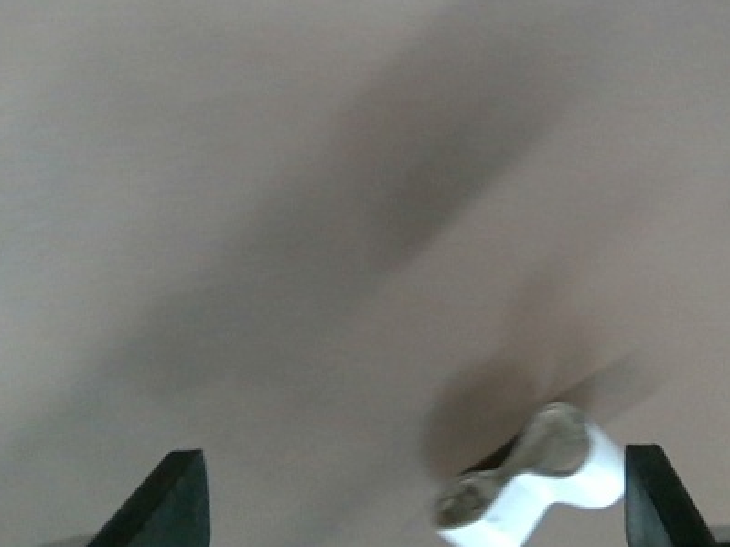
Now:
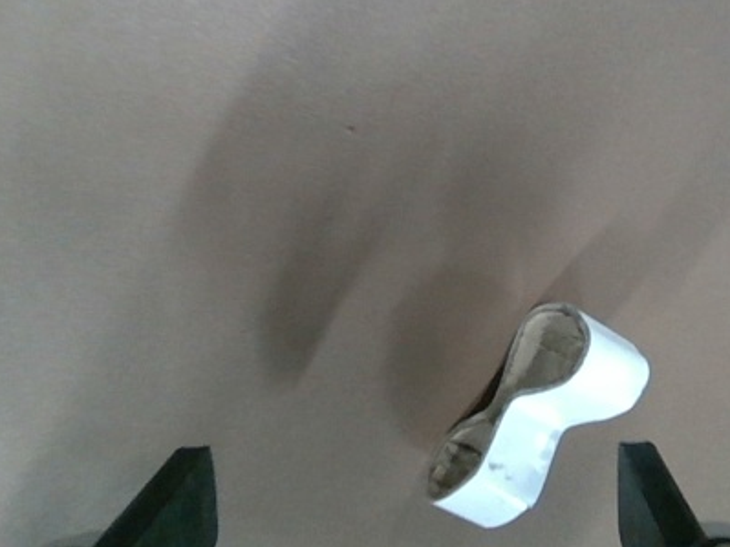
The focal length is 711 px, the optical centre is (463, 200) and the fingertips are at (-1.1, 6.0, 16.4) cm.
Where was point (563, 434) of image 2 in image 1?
[550, 506]
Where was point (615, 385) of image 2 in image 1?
[602, 484]
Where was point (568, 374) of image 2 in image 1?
[564, 472]
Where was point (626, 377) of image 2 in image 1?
[612, 480]
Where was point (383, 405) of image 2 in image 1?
[415, 442]
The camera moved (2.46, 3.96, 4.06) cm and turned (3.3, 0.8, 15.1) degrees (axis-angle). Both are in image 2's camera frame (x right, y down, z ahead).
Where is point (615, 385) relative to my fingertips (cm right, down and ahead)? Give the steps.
Same point in image 1: (602, 484)
Lens distortion: small
Without the rotation = (602, 484) rotated by (-3.3, -0.8, -15.1) degrees = (671, 485)
Parallax in y = 485 - 385 = 100 px
Pixels from centre = 485 - 200 = 285 px
Depth = (focal length * move down - pixels from centre * move ahead) / parallax = (711 * 3.96 - 285 * 4.06) / 100 = (2815.56 - 1157.1) / 100 = 1658.46 / 100 = 16.6 cm
Right of the camera = (x - centre x) * depth / focal length = (615 - 463) * 16.6 / 711 = 3.5 cm
Down from the camera = (y - centre y) * depth / focal length = (385 - 200) * 16.6 / 711 = 4.3 cm
From the fingertips = (right, down, depth) - fingertips = (3.5, 4.3, 16.6) - (-1.1, 6.0, 16.4) = (4.6, -1.7, 0.2) cm
Would the fingertips close on that exact spot? maybe
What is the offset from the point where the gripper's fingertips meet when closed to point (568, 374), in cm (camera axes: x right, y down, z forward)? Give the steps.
Same point in image 1: (564, 472)
Lens distortion: small
Without the rotation = (564, 472) rotated by (-3.3, -0.8, -15.1) degrees = (630, 483)
Parallax in y = 483 - 374 = 109 px
Pixels from centre = 483 - 200 = 283 px
Depth = (focal length * move down - pixels from centre * move ahead) / parallax = (711 * 3.96 - 283 * 4.06) / 109 = (2815.56 - 1148.98) / 109 = 1666.58 / 109 = 15.3 cm
Right of the camera = (x - centre x) * depth / focal length = (568 - 463) * 15.3 / 711 = 2.3 cm
Down from the camera = (y - centre y) * depth / focal length = (374 - 200) * 15.3 / 711 = 3.7 cm
From the fingertips = (right, down, depth) - fingertips = (2.3, 3.7, 15.3) - (-1.1, 6.0, 16.4) = (3.4, -2.3, -1.1) cm
Would the fingertips close on that exact spot? no
